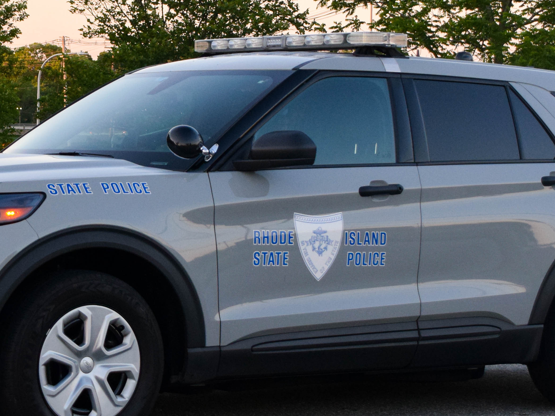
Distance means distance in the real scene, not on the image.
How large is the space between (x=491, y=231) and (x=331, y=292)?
1.02 m

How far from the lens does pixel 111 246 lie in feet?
16.1

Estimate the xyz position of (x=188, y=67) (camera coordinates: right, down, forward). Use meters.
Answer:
(-0.46, -0.73, 6.18)

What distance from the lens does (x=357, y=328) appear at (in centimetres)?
561

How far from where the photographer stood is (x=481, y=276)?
603cm

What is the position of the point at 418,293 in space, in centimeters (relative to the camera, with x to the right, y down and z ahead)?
(68, 41, 581)

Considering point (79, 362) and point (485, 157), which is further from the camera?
point (485, 157)

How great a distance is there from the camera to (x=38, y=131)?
20.5ft

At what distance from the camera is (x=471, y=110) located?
632cm

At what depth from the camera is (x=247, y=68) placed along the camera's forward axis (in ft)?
19.4

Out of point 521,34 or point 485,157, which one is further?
point 521,34

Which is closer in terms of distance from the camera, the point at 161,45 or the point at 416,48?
the point at 416,48

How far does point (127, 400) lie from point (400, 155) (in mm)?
1871

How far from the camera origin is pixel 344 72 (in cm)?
591

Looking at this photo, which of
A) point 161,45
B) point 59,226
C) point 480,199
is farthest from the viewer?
point 161,45

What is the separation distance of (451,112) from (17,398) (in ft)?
9.03

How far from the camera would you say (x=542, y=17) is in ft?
84.7

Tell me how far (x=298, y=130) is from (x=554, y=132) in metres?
1.76

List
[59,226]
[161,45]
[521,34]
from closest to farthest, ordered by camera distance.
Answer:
[59,226] → [521,34] → [161,45]

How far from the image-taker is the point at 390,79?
6.06 metres

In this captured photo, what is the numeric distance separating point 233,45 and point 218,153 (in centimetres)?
135

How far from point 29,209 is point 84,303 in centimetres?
46

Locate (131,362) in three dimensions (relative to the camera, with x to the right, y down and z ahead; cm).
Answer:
(-61, 65, 500)
